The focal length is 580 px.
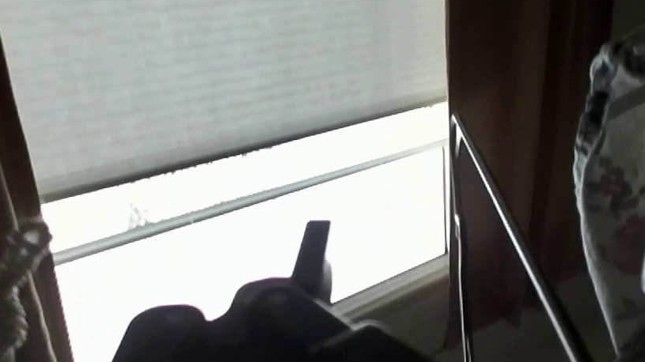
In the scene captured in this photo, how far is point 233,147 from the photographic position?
1.199 m

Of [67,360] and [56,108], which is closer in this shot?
[56,108]

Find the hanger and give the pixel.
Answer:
(517, 243)

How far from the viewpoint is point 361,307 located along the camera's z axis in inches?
62.25

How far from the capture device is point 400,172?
4.966ft

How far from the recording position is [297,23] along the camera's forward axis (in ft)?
3.874

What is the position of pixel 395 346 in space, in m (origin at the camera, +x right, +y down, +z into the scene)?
(0.012, 0.026, 0.092)

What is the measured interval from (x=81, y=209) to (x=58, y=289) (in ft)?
0.487

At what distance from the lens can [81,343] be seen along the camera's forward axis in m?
1.243

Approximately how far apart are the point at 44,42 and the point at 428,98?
0.841 m

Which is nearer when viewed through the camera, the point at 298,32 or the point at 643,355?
the point at 643,355

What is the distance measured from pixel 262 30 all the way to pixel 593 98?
814 mm

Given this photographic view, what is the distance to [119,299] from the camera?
1.243 m

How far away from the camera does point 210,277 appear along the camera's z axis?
133.0 centimetres

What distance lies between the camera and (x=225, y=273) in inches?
53.06

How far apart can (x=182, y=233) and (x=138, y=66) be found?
0.370 metres

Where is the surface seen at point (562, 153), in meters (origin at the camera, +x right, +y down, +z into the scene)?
(0.678, -0.077, 1.586)

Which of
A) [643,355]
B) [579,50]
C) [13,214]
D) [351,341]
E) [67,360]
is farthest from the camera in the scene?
[579,50]
